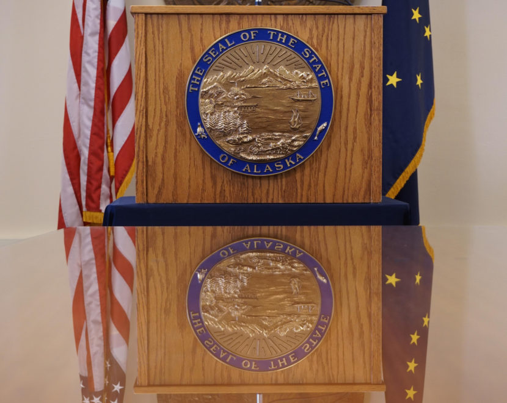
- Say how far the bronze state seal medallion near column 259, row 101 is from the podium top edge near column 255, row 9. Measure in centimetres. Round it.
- 22 cm
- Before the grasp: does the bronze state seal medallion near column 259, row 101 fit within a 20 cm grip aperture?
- no
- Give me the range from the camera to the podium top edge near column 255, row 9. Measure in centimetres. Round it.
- 175 cm
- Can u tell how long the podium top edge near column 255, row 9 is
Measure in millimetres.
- 614 mm
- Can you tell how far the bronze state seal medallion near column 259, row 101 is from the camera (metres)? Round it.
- 1.76 m
